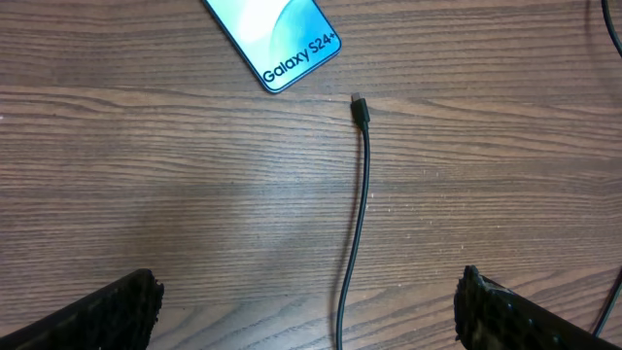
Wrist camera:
- fingertip-to-slim rectangular phone seen at x=279, y=30 lateral offset (metres; positive means left): 0.025
- Camera frame vertical offset sign from the gripper's centerline for the slim rectangular phone seen at x=279, y=30: up
- TCP to the slim rectangular phone seen at x=279, y=30 along tool axis (metres): 0.204
